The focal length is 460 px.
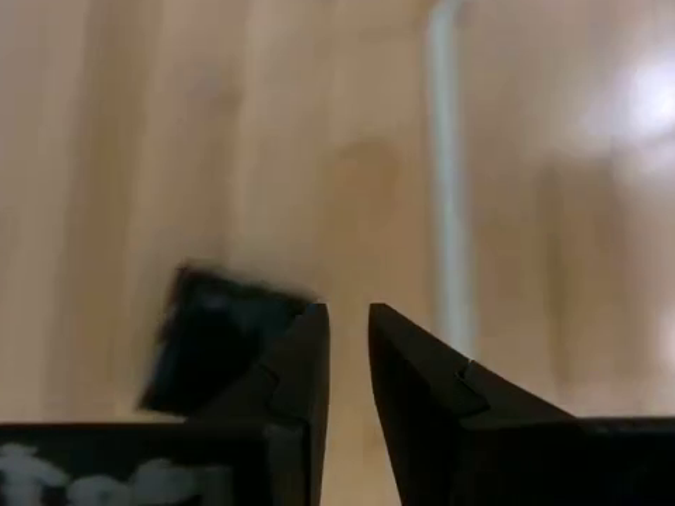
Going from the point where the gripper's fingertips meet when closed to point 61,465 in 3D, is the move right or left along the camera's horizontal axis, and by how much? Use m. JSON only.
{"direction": "left", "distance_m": 0.026}

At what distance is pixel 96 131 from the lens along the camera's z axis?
0.20 metres

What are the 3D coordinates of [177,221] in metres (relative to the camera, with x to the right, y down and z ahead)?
(-0.074, -0.015, 0.209)

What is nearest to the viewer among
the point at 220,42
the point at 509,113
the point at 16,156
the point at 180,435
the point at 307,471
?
the point at 180,435

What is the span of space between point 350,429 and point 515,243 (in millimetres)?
135

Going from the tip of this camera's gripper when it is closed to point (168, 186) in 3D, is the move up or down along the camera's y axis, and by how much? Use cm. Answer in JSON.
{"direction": "up", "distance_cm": 4.9}

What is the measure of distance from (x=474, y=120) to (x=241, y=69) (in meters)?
0.13

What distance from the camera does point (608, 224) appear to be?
0.924ft

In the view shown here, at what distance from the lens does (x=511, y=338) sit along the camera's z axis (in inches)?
9.77

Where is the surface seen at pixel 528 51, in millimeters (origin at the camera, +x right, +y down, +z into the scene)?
(118, -126, 289)

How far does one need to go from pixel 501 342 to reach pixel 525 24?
0.655ft

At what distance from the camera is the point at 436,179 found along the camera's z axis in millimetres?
253

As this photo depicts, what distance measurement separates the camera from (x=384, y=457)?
8.55 inches

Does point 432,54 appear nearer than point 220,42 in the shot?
No

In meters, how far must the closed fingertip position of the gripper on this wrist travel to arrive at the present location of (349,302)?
0.12

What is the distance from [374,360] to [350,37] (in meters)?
0.21

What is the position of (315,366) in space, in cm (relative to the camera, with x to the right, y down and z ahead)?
(-0.4, 1.8, 7.4)

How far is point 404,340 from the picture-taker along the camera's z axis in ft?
0.28

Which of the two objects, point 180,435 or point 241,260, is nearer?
point 180,435

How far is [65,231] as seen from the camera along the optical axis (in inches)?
7.63

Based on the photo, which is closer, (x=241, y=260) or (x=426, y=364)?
(x=426, y=364)

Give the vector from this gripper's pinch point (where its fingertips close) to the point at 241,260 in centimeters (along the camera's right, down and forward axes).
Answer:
(-5.1, -1.4, 10.4)

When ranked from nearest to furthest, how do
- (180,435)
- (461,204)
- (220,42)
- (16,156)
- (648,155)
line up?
(180,435)
(16,156)
(220,42)
(461,204)
(648,155)

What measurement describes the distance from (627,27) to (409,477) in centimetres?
35.7

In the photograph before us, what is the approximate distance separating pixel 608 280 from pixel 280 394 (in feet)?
0.88

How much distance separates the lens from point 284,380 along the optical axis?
0.224 feet

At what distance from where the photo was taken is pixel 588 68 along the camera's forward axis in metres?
0.30
